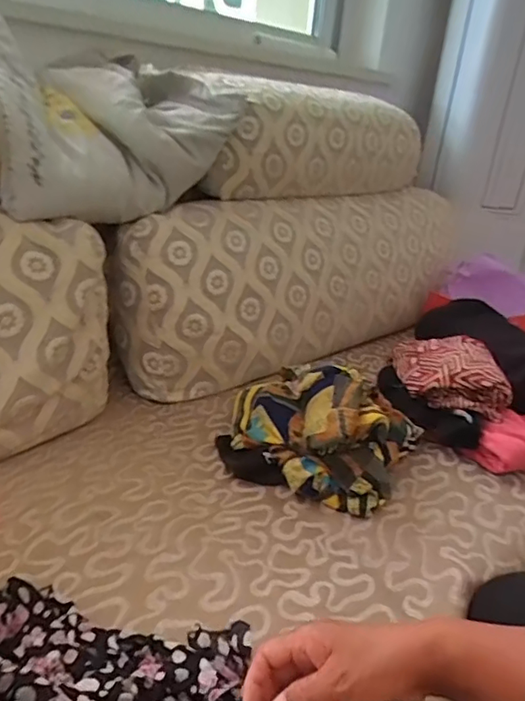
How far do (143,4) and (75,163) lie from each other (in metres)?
0.43

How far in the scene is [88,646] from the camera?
468 mm

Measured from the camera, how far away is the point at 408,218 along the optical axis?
1.27m

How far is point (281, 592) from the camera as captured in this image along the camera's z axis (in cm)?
58.6

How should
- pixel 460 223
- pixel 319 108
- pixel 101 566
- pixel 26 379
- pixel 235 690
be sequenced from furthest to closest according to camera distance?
pixel 460 223 → pixel 319 108 → pixel 26 379 → pixel 101 566 → pixel 235 690

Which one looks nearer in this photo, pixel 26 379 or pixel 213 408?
pixel 26 379

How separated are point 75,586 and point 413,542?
16.03 inches

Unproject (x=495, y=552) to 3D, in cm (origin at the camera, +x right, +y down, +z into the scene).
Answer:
(29.3, 25.3, 66.1)

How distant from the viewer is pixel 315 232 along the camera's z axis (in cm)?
109.0

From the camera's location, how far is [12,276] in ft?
2.37

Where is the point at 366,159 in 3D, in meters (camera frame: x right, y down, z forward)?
(0.233, -0.426, 1.177)

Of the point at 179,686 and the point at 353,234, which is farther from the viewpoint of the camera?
the point at 353,234

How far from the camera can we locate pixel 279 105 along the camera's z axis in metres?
1.02

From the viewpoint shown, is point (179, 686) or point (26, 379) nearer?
point (179, 686)

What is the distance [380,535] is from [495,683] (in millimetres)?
318

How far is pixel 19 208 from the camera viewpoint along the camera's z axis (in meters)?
0.75

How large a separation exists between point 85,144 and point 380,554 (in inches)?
29.37

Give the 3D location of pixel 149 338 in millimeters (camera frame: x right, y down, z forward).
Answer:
(-196, -20, 913)

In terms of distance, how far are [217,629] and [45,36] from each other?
104.8cm

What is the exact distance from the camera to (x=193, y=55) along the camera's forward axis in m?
0.99

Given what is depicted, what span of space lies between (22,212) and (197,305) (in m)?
0.31

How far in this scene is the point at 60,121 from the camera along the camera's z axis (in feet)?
2.75

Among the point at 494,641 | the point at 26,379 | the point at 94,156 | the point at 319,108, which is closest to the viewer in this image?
the point at 494,641
